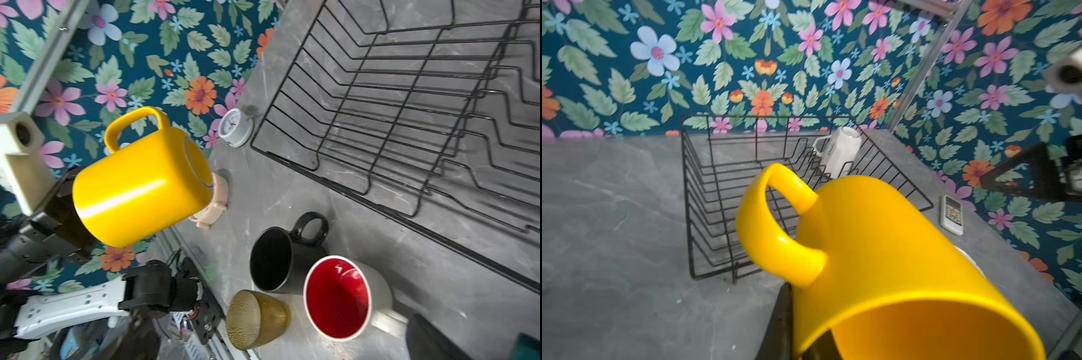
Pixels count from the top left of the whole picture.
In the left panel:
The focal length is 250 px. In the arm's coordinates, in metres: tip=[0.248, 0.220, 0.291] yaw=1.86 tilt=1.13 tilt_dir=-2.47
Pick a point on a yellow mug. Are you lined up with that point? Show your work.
Yellow mug: pixel (140, 188)
Spot straight below the gripper: (433, 333)
Error right in the image ≈ -0.133 m
Error up in the image ≈ 0.098 m
Image right, in the arm's axes = (cos(yaw), sin(yaw)) = (cos(1.86), sin(1.86)) = (-0.285, 0.958)
Image up, in the arm's axes = (-sin(yaw), cos(yaw)) = (-0.958, -0.285)
Move = error right * image right + error up * image up = -0.133 * (-0.285, 0.958) + 0.098 * (-0.958, -0.285) = (-0.056, -0.155) m
Goal = tip + move = (0.248, 0.220) + (-0.056, -0.155) = (0.192, 0.065) m
Length of the move = sqrt((-0.056)^2 + (-0.155)^2) = 0.165 m
Lined up (within 0.02 m)? 0.165 >= 0.02, so no
